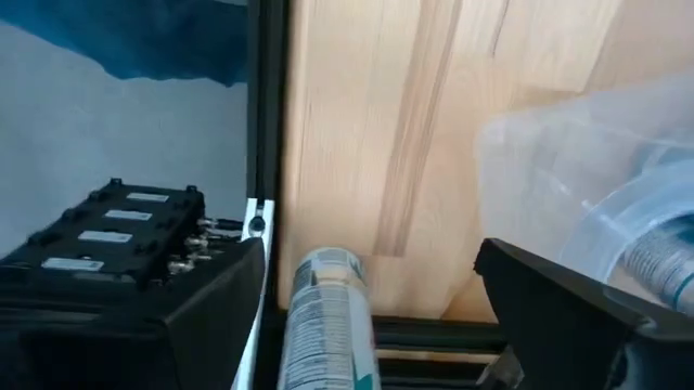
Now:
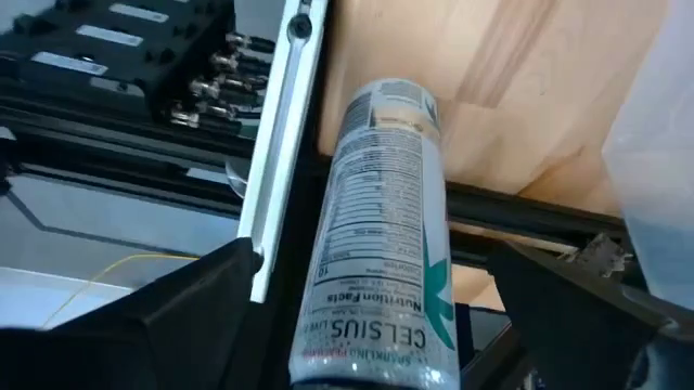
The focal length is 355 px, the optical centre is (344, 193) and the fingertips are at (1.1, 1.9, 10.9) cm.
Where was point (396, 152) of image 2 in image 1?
[330, 301]
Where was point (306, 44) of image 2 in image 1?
[262, 235]
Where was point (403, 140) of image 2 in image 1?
[335, 292]
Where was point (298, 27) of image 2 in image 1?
[256, 225]
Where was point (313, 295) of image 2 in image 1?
out of view
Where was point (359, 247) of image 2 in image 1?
[309, 374]
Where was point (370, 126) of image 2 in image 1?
[311, 285]
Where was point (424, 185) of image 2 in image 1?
[351, 323]
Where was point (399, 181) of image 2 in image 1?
[333, 322]
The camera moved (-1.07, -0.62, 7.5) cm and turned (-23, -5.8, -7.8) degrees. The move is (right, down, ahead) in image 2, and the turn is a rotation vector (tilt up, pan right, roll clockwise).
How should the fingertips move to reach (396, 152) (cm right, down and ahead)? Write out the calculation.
In image 1: (330, 301)
Lens distortion: small
Corrected for the turn = (330, 301) rotated by (23, 5.8, 7.8) degrees = (362, 155)
Shift in x = 362 − 396 = -34 px
Pixels from centre = 362 − 344 = 18 px
Depth = (focal length × move right − pixels from centre × move ahead) / shift = (355 × (-1.07) − 18 × 7.5) / (-34) = (-379.85 − 135) / (-34) = -514.85 / (-34) = 15.1 cm
Right of the camera = (x − centre x) × depth / focal length = (396 − 344) × 15.1 / 355 = 2.2 cm
Down from the camera = (y − centre y) × depth / focal length = (152 − 193) × 15.1 / 355 = -1.7 cm
Offset = (right, down, depth) − fingertips = (2.2, -1.7, 15.1) − (1.1, 1.9, 10.9) = (1.1, -3.6, 4.2) cm
Between the fingers? no
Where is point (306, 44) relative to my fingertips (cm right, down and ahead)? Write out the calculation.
In image 1: (262, 235)
Lens distortion: small
Corrected for the turn = (262, 235) rotated by (23, 5.8, 7.8) degrees = (302, 81)
Shift in y = 81 − 44 = 37 px
Pixels from centre = 81 − 193 = -112 px
Depth = (focal length × move down − pixels from centre × move ahead) / shift = (355 × (-0.62) − (-112) × 7.5) / 37 = (-220.1 − (-840)) / 37 = 619.9 / 37 = 16.8 cm
Right of the camera = (x − centre x) × depth / focal length = (306 − 344) × 16.8 / 355 = -1.8 cm
Down from the camera = (y − centre y) × depth / focal length = (44 − 193) × 16.8 / 355 = -7.1 cm
Offset = (right, down, depth) − fingertips = (-1.8, -7.1, 16.8) − (1.1, 1.9, 10.9) = (-2.9, -9.0, 5.9) cm
Between the fingers? no
